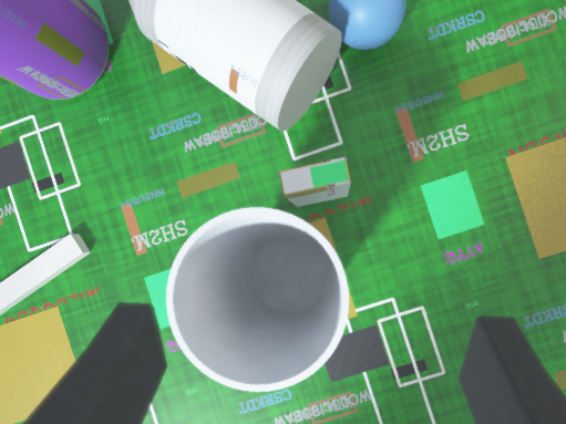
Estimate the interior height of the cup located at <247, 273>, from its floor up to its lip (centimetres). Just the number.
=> 10.1
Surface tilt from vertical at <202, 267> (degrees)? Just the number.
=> 2
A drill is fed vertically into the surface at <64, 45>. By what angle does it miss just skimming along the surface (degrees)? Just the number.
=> 0
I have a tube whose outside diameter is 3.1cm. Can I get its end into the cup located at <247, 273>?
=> Yes.
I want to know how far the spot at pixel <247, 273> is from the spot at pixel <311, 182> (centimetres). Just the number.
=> 8.4
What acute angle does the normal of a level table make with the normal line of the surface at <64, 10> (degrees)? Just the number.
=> 90
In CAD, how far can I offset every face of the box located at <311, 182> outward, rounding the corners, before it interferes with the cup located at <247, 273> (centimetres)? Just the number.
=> 1.0
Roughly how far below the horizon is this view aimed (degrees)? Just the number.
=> 81
